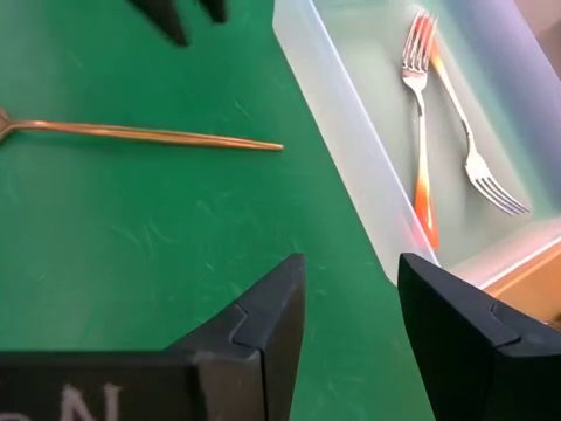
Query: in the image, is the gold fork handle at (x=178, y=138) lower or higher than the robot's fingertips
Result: higher
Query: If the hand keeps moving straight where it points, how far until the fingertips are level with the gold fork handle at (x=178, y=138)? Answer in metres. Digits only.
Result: 0.148
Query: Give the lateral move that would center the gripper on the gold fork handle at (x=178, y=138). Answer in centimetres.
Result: left by 10.5
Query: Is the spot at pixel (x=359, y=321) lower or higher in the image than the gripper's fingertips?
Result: lower
